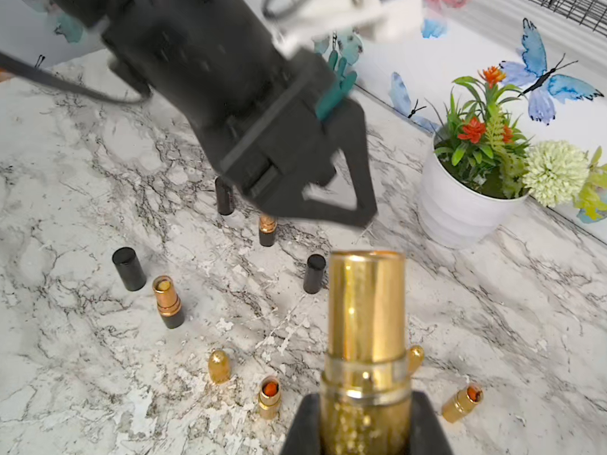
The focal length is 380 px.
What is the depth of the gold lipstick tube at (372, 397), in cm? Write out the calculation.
Actual size: about 1.9 cm
Endpoints: (321, 396), (411, 398)
Apparent size = sqrt((411 - 321)^2 + (398 - 396)^2) = 90 px
Distance = focal length * actual size / apparent size = 380 * 1.9 / 90 = 8.0 cm
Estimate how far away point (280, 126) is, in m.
0.161
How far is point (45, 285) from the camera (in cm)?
36.8
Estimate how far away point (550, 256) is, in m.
0.528
